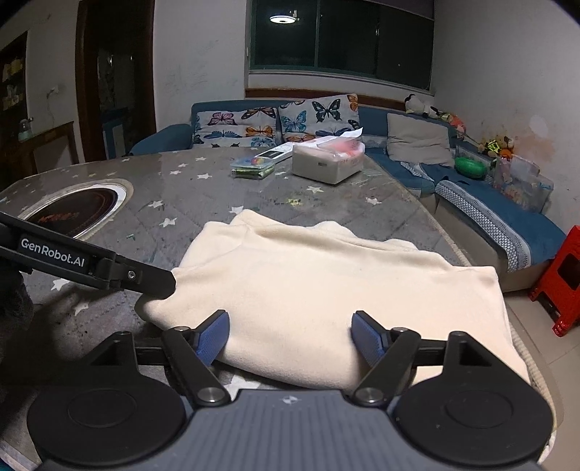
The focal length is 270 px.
estimated depth of pixel (409,44): 217 cm
depth of pixel (485,271): 21 cm
pixel (113,120) z-depth: 256 cm
range to pixel (254,273): 19 cm
